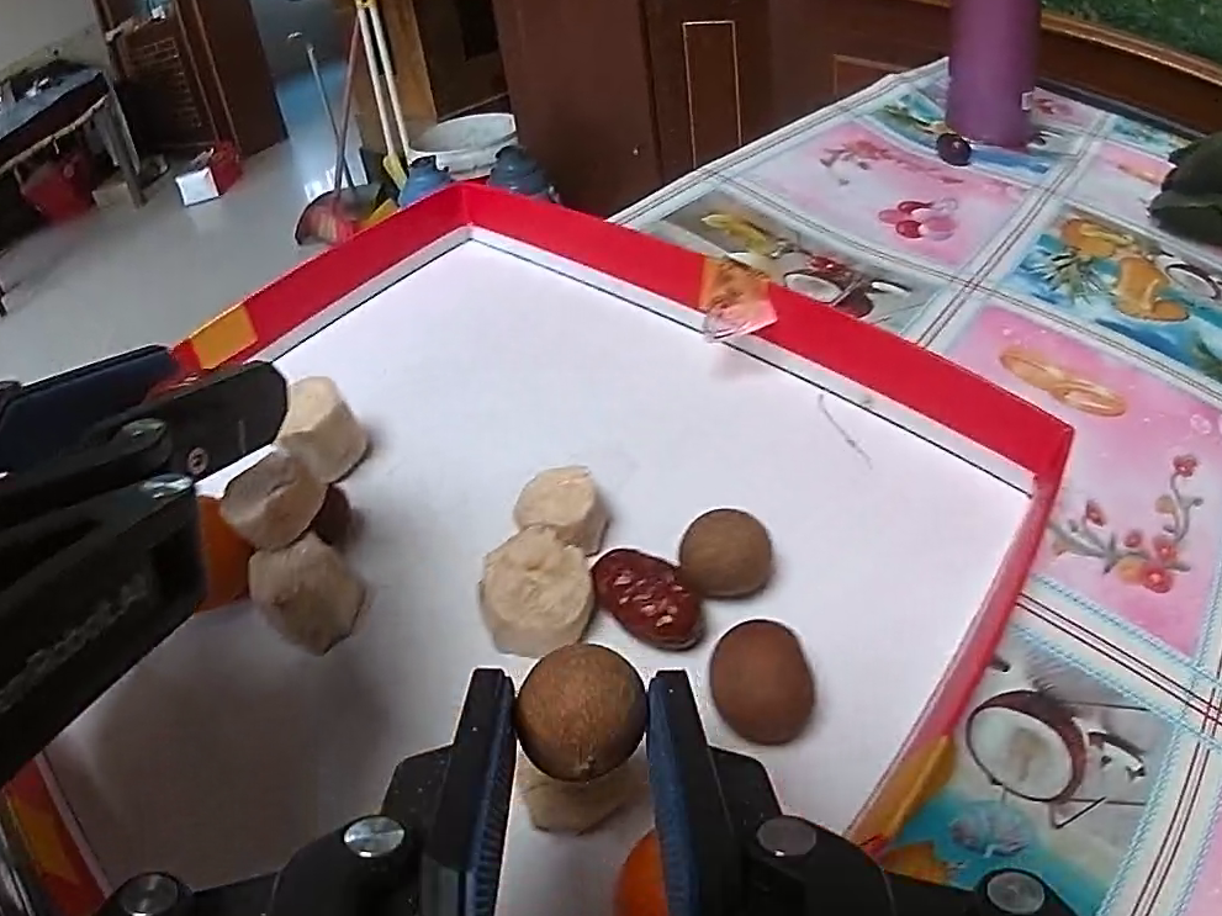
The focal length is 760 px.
the red date at x=639, y=587 depth (from camera)	0.173 metres
max dimension of the red date at x=639, y=587	0.030 metres
true width of the red date at x=639, y=587	0.018 metres
